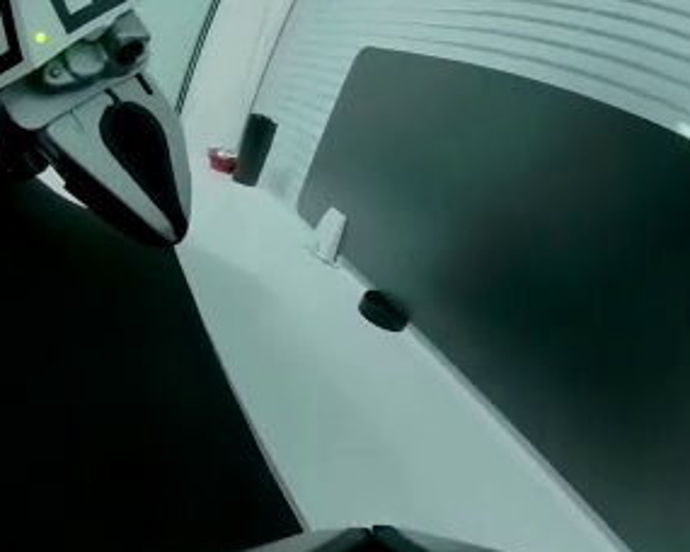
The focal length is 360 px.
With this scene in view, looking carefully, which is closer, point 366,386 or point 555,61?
point 366,386

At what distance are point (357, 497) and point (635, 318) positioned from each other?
0.666 feet

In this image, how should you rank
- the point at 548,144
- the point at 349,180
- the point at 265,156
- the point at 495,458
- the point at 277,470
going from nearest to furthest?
the point at 277,470, the point at 495,458, the point at 548,144, the point at 349,180, the point at 265,156

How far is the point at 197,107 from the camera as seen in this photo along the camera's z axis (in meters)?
1.72

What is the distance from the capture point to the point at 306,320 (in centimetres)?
30.5

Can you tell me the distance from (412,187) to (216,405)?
0.897ft

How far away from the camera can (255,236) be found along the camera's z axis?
1.440ft

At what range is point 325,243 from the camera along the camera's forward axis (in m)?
0.45

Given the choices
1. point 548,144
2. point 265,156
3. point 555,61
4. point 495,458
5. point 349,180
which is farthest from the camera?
point 265,156

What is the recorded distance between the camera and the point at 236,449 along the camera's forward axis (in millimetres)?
159

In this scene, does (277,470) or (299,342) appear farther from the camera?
(299,342)

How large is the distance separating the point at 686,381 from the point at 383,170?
0.33 meters

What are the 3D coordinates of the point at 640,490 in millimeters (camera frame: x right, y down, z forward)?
(192, 131, 169)

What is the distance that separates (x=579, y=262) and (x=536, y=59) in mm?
212

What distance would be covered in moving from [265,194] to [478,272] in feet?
1.42

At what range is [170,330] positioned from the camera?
8.64 inches

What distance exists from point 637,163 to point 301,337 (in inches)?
10.58

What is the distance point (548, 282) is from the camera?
0.25 meters

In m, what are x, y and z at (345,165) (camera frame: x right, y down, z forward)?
(-0.001, -0.134, 0.453)

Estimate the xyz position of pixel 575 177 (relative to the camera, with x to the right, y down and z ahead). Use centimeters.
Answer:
(16.2, -7.6, 23.8)

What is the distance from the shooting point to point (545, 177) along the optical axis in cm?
25.6

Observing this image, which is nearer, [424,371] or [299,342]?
[299,342]

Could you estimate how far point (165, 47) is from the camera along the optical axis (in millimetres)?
1419
